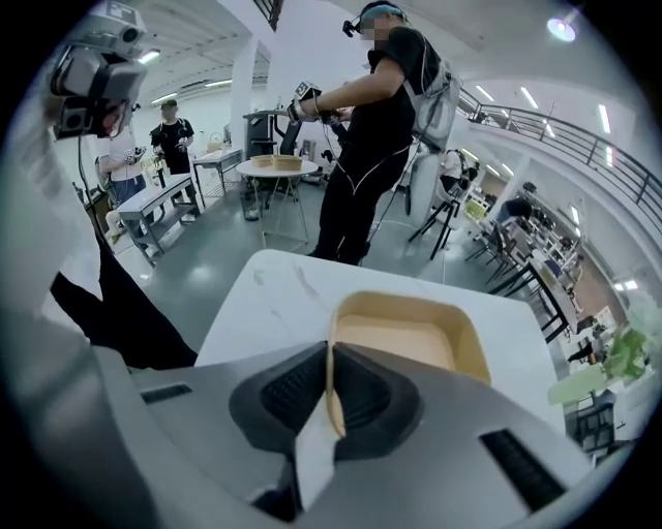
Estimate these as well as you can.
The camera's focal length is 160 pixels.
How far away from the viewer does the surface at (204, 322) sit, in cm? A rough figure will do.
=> 78 centimetres.
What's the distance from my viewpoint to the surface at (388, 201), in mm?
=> 2555 millimetres.
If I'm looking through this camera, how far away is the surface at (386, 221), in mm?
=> 2034 millimetres.
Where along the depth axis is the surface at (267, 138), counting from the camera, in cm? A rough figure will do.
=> 153 centimetres.
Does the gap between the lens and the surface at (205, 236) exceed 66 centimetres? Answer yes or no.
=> Yes.
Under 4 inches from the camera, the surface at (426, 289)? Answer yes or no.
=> No.
